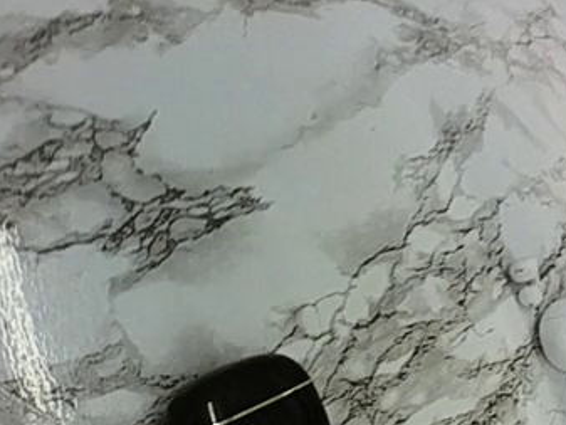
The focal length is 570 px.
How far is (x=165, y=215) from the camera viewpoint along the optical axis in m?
0.203

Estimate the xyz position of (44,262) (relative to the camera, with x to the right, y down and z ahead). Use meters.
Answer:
(-0.078, 0.016, 0.175)

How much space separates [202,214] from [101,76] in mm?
68

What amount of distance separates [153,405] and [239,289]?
54 mm

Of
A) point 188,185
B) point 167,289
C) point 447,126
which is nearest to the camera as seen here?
point 167,289

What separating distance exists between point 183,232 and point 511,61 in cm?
29.0

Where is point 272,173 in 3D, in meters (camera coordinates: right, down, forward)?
(-0.004, -0.016, 0.233)

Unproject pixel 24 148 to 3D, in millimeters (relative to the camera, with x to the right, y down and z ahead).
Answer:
(-91, -22, 186)

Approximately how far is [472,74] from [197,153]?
0.208 m

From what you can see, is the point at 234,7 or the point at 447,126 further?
the point at 447,126

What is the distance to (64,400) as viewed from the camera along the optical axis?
0.527 ft

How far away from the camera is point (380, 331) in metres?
0.228

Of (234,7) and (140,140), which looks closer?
(140,140)

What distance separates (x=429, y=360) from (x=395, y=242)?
0.055m

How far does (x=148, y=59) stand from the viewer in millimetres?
226

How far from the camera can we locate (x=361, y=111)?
0.275 metres

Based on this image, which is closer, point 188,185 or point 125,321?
point 125,321

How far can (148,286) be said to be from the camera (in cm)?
18.9

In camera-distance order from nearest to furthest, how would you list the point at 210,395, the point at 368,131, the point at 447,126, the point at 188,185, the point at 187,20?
the point at 210,395, the point at 188,185, the point at 187,20, the point at 368,131, the point at 447,126

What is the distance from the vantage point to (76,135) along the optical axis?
197mm

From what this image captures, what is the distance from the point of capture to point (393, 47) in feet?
1.017

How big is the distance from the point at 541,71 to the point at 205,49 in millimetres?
283

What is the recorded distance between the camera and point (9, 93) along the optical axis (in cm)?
19.0
